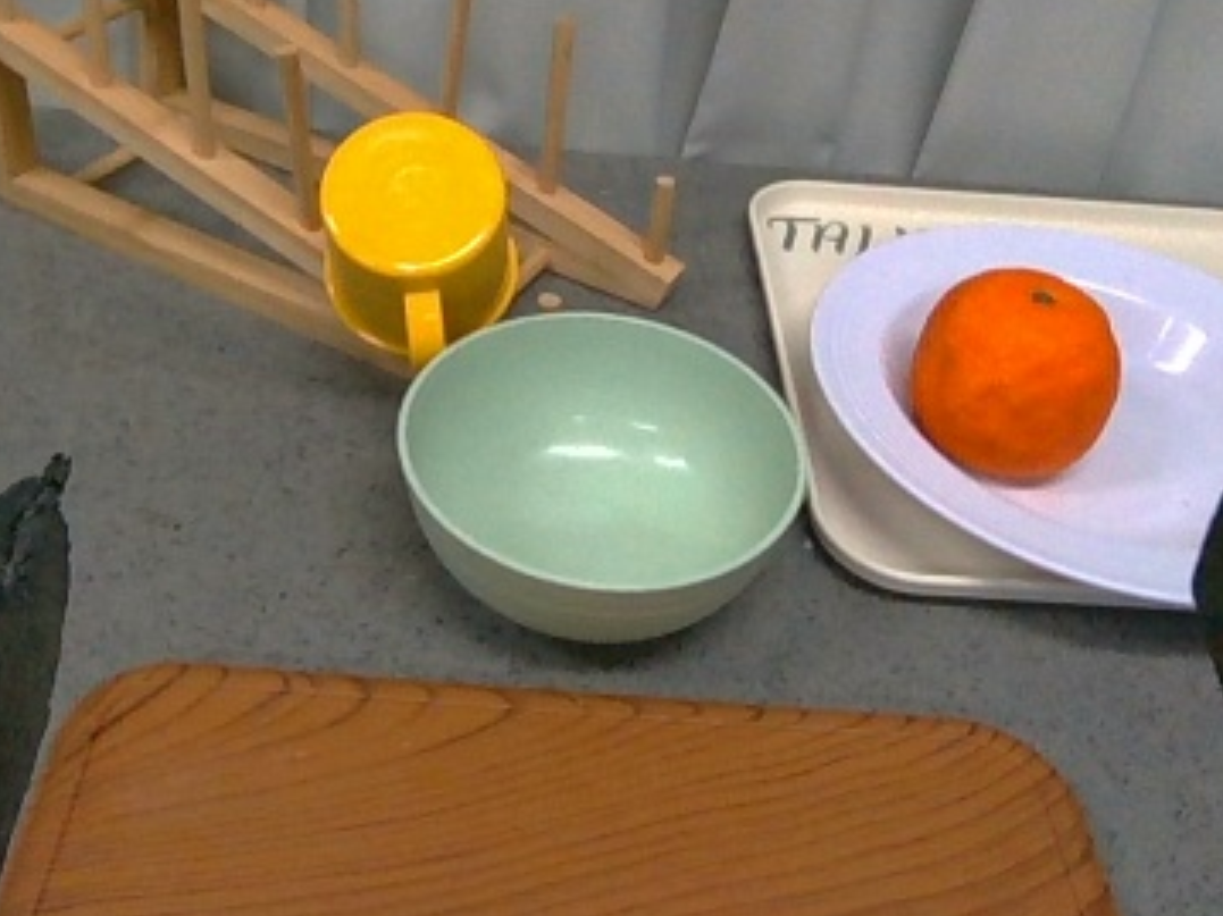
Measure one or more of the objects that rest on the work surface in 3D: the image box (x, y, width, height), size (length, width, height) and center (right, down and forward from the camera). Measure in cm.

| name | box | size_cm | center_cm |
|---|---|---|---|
| green bowl | [399, 313, 408, 331] | [13.4, 13.3, 5.5] | [-0.4, 1.5, 48.0] |

